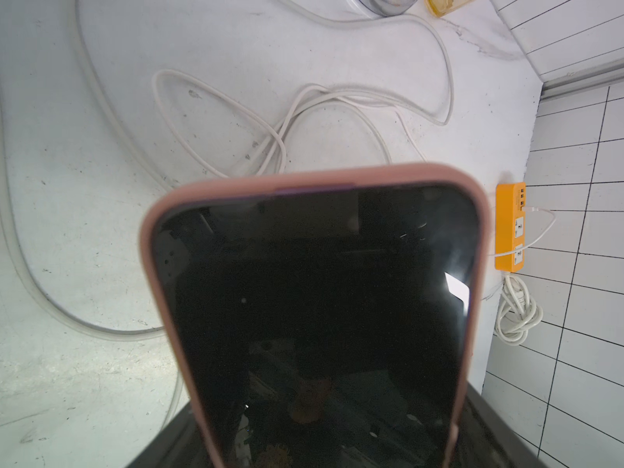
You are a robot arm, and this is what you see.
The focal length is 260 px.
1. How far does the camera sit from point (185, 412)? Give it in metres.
~0.074m
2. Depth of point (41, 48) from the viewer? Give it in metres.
~0.170m
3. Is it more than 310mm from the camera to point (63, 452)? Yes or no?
No
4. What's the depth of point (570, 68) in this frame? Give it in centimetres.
~51.0cm
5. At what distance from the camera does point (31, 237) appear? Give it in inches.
~6.9in
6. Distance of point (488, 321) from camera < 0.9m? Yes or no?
Yes
